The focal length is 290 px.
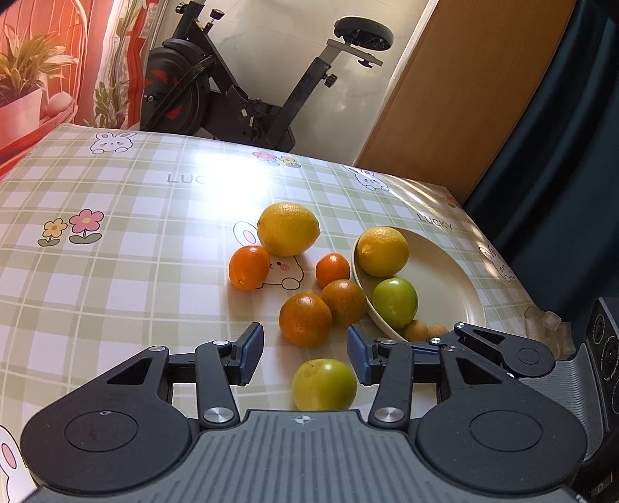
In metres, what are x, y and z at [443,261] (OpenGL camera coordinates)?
(0.194, 0.000, -0.369)

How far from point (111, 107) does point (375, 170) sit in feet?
2.765

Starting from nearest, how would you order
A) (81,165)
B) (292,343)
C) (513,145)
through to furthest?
(292,343), (81,165), (513,145)

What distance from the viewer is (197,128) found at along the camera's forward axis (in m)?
1.057

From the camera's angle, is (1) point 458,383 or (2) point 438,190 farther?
(2) point 438,190

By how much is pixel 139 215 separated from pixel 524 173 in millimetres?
764

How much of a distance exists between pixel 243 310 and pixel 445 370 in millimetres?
192

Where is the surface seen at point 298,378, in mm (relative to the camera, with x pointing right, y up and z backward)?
(-3, -77, -181)

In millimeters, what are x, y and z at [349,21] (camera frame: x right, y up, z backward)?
(132, 687, -609)

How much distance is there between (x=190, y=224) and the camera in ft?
0.944

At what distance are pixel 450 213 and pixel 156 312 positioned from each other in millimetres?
569

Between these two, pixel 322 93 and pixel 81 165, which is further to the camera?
pixel 322 93

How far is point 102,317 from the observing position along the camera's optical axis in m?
0.186

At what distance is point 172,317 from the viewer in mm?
213

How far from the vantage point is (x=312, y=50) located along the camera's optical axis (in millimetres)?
1026

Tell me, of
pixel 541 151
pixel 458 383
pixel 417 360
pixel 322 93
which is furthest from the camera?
pixel 322 93

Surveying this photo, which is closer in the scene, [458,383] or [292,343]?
[458,383]

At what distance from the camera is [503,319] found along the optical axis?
36.3 cm

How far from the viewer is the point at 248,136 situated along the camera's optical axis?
1.022 m

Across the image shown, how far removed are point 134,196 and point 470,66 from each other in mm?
700

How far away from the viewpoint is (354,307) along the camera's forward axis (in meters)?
0.244

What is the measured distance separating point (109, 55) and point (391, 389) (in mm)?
941

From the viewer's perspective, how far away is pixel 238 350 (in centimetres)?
10.4
